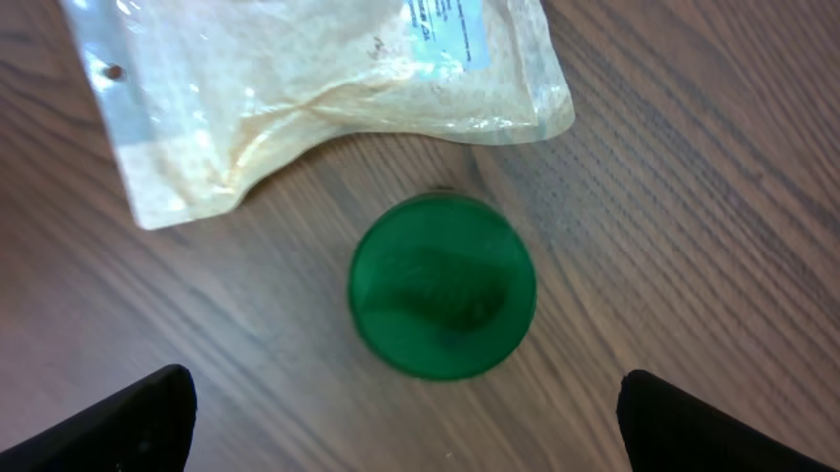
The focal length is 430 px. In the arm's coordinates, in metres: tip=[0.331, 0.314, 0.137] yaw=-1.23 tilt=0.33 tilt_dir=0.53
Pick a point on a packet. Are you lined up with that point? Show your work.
Packet: at (234, 80)
Where the gripper would land: (426, 319)
Gap right in the picture ≈ -0.095 m
Gap up in the picture ≈ 0.096 m
Picture right, in the arm's axes = (cos(yaw), sin(yaw)) = (cos(-1.23), sin(-1.23)) = (0.334, -0.942)
Picture up, in the arm's axes = (-sin(yaw), cos(yaw)) = (0.942, 0.334)
Move = gap right × picture right + gap up × picture up = -0.095 × (0.334, -0.942) + 0.096 × (0.942, 0.334) = (0.059, 0.122) m
New position = tip + move = (0.331, 0.314) + (0.059, 0.122) = (0.390, 0.436) m
Distance to move = √(0.059² + 0.122²) = 0.136 m
Lined up (within 0.02 m)? 0.136 ≥ 0.02, so no
